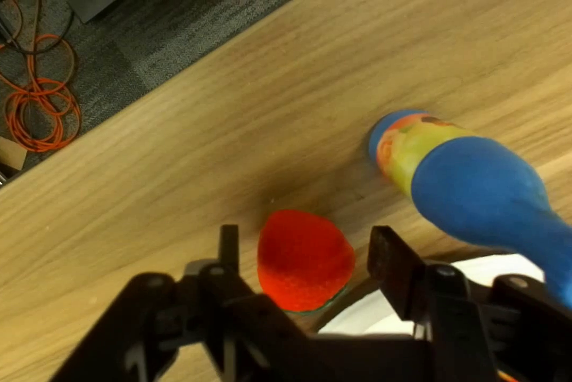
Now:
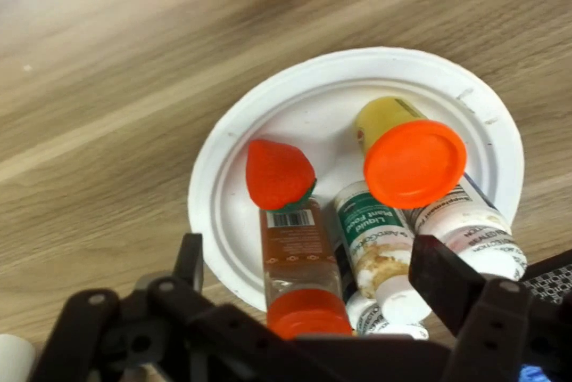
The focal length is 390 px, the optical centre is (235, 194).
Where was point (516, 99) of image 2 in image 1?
out of view
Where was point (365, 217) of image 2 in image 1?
out of view
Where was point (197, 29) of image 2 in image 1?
hidden
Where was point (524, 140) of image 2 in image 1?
out of view
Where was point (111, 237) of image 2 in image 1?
out of view
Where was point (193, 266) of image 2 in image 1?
on the gripper
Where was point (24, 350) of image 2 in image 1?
out of view
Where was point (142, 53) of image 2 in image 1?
hidden
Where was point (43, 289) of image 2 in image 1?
out of view
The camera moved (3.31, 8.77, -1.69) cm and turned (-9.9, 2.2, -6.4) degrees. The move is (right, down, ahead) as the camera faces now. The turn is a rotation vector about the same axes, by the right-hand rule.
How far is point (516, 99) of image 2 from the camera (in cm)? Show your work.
In image 1: out of view, so can't triangulate
Estimated depth: about 24.1 cm
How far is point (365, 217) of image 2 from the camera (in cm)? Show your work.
In image 1: out of view, so can't triangulate
Estimated depth: about 24.1 cm
